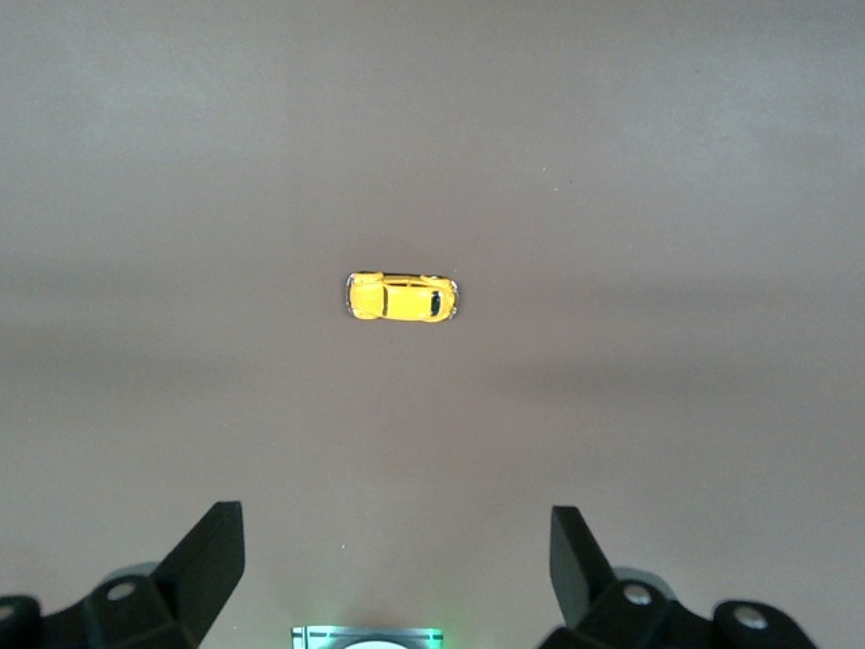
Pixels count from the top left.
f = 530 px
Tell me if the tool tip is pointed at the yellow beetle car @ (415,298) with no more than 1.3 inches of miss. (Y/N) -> N
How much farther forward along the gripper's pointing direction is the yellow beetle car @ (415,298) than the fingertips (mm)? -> 353
